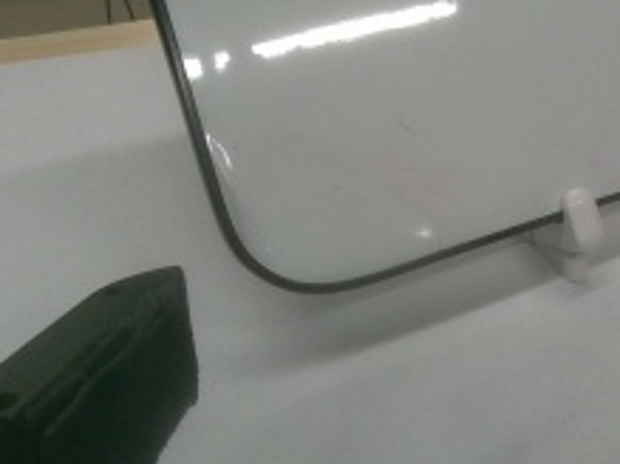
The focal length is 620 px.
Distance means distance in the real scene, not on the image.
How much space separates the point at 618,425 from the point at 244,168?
0.138 metres

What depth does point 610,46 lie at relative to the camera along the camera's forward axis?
21.8 centimetres

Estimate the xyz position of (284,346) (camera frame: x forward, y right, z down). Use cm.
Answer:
(21.0, -0.8, 3.9)

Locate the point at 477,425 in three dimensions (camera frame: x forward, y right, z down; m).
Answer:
(0.180, 0.051, 0.059)

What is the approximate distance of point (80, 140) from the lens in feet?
1.033

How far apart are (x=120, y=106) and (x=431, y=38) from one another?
7.55 inches

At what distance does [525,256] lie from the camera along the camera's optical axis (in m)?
0.233

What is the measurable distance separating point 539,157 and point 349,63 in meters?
0.074

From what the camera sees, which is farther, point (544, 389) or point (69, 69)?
point (69, 69)

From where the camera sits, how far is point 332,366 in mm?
202

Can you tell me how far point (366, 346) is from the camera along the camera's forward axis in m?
0.207

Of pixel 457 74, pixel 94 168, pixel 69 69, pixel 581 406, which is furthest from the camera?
pixel 69 69

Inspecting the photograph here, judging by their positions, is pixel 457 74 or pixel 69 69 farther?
pixel 69 69

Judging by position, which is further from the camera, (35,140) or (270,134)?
(35,140)

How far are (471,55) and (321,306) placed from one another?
4.02 inches

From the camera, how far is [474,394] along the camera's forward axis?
188 millimetres

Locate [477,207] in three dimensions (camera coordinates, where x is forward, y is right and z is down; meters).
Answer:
(0.203, 0.057, -0.008)

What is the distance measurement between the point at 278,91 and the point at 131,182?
4.66 inches

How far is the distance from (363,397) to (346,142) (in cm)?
8.0

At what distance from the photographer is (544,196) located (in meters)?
0.209

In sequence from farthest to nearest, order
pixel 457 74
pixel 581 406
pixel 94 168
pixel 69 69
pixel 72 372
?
pixel 69 69 → pixel 94 168 → pixel 457 74 → pixel 581 406 → pixel 72 372

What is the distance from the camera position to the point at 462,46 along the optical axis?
0.205 m

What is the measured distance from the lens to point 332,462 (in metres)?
0.176
